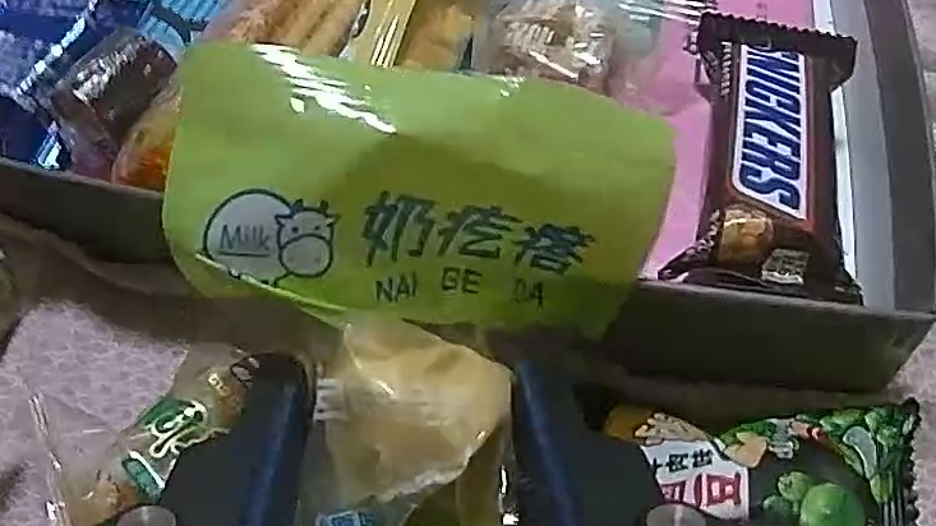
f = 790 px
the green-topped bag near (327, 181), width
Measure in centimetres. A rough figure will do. 4
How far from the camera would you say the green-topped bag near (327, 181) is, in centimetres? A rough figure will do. 11
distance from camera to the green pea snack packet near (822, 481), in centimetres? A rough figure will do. 10
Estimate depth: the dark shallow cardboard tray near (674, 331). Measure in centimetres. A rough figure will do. 13
